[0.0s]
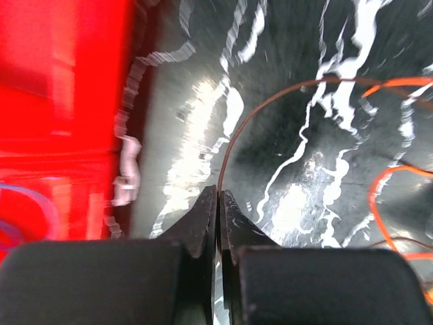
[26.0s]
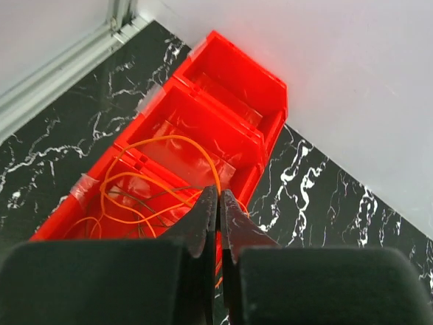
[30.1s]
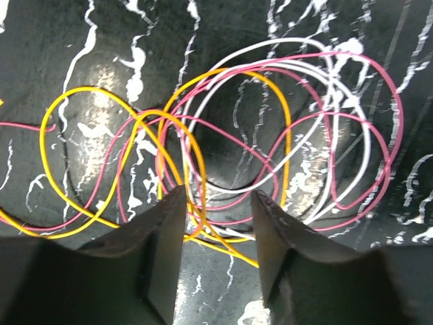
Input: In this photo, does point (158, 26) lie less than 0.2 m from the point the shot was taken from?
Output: Yep.
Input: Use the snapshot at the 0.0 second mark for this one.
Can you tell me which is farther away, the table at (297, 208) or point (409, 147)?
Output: The table at (297, 208).
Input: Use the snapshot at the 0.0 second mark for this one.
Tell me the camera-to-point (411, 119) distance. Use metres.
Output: 0.144 m.
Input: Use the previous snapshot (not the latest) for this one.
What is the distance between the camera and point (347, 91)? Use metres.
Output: 0.412 m.
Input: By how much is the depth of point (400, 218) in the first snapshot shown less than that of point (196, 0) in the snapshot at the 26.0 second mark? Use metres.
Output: 0.257 m.
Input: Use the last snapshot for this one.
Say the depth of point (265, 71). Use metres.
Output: 0.162 m.
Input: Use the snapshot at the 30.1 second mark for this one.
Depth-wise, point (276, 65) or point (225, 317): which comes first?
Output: Point (276, 65).
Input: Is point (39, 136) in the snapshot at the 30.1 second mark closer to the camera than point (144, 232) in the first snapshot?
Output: Yep.
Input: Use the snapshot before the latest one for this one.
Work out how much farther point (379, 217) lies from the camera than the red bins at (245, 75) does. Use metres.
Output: 0.079 m.
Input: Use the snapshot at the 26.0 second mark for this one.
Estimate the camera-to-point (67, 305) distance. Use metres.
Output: 0.031 m.
